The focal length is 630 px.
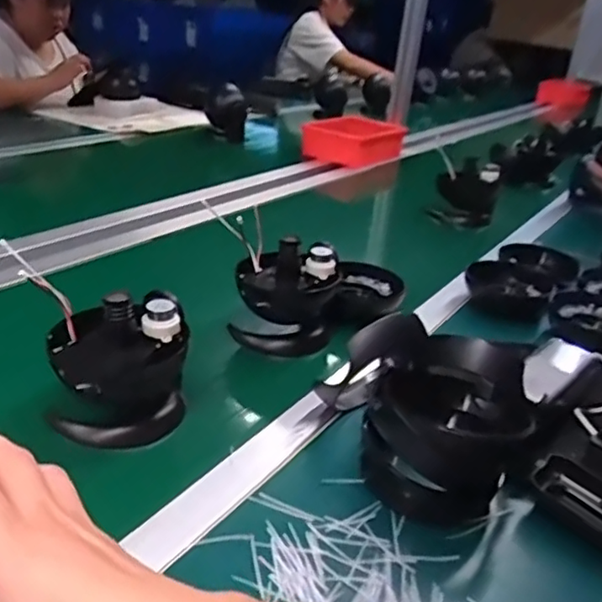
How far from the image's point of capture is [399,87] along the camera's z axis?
1758 millimetres

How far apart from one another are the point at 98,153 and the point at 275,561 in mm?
1545

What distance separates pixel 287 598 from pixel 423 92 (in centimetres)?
260.0

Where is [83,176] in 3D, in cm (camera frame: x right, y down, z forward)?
(-60.6, -34.8, 176.5)

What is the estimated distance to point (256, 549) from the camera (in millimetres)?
446

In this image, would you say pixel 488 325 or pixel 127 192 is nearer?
pixel 488 325

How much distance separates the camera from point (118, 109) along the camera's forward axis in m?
1.694

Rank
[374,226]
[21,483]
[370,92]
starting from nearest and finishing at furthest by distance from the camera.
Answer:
[21,483] < [374,226] < [370,92]

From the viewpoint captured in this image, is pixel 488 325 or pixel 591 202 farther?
pixel 591 202

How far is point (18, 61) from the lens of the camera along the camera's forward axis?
171.1cm

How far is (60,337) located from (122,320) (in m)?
0.062

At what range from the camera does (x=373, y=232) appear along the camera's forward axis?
174.7 cm

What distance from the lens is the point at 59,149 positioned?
1677 mm

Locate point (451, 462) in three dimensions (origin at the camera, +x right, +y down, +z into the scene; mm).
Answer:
(108, 116, 455)

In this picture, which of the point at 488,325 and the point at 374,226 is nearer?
the point at 488,325

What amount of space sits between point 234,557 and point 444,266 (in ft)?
4.546

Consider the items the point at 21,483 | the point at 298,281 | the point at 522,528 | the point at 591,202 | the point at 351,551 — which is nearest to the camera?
the point at 21,483

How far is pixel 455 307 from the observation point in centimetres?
84.1

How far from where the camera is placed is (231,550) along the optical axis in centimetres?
44.2

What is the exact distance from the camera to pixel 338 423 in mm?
587

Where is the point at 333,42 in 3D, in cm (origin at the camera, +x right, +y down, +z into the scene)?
(13.8, -110.5, 270.8)

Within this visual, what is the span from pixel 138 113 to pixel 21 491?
1.592m

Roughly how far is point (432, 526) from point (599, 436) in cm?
18.1
